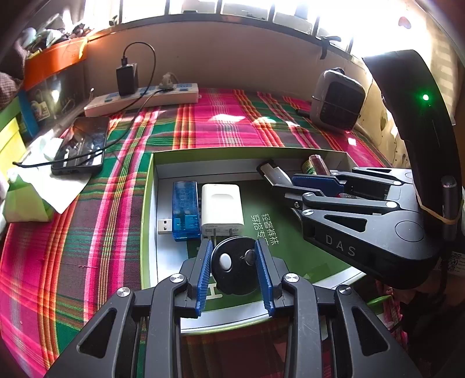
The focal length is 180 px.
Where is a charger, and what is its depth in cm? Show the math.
Position in the image: (222, 208)
Edge pixels: (200, 212), (242, 210)
Size in pixels = sqrt((242 - 200)^2 + (212 - 210)^2) = 42 px
Physical size: about 3.2 cm
Depth = focal length * physical size / size in pixels = 180 * 3.2 / 42 = 13.7 cm
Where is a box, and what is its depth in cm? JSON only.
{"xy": [147, 203], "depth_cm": 12.0}
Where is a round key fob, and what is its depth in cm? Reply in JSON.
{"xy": [234, 269], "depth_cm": 10.8}
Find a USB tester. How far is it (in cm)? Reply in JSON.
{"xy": [184, 209], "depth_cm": 13.6}
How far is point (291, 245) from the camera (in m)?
0.147
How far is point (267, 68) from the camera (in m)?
0.395
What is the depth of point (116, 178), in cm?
17.0
